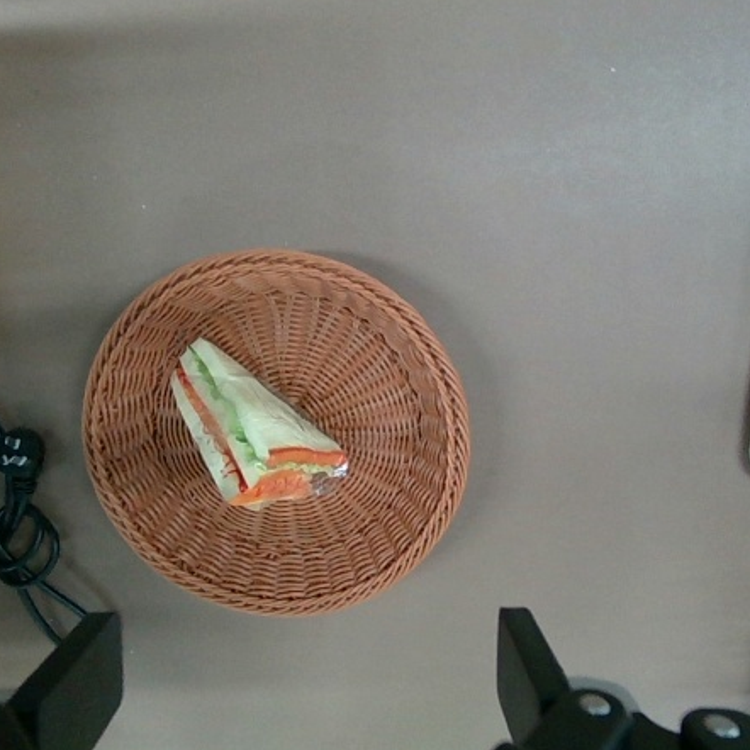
<question>teleop here, will the basket fit between the pads at 15 cm open? Reply YES or NO.</question>
<answer>NO</answer>
